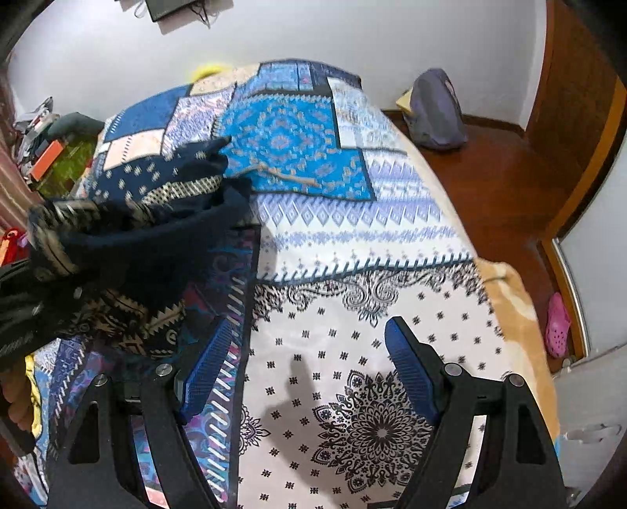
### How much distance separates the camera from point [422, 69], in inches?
36.3 in

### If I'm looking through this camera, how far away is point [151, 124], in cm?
44.2 cm

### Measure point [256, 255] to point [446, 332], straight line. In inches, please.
7.6 in

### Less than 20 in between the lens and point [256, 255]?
yes

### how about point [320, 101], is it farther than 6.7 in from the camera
yes

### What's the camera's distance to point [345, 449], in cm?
13.5 cm

